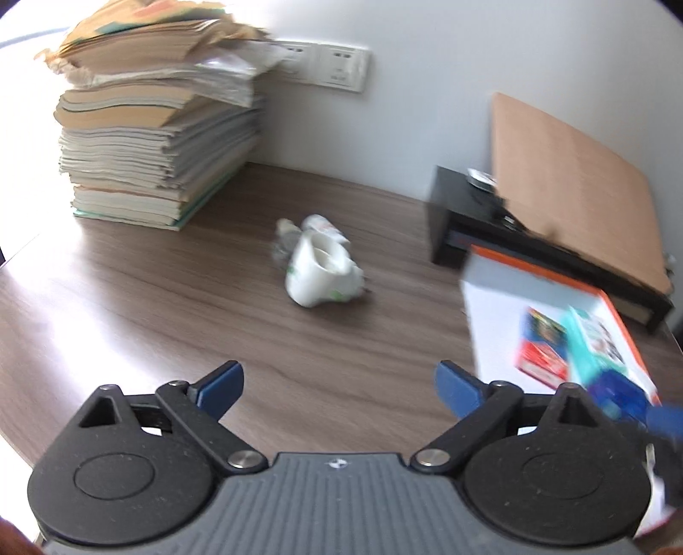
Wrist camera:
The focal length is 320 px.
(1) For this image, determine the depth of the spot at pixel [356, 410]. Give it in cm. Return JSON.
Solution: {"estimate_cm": 22.1}
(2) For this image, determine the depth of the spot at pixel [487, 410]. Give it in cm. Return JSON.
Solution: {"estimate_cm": 7.7}
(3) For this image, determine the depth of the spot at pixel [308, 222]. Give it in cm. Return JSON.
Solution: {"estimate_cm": 35.2}
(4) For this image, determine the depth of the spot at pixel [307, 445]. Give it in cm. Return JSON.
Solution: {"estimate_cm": 19.5}
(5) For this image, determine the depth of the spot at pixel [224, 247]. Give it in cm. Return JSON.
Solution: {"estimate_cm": 34.0}
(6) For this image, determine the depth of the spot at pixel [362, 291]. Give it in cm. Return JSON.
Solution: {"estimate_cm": 32.1}
